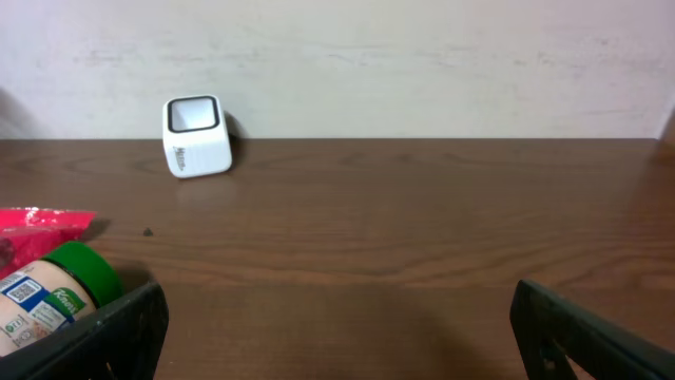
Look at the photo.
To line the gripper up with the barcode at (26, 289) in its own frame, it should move 8.1 inches left and 3.3 inches down.
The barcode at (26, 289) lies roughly 9.6 inches from the fingertips.
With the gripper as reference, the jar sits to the left.
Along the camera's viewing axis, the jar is 9.5 inches out.
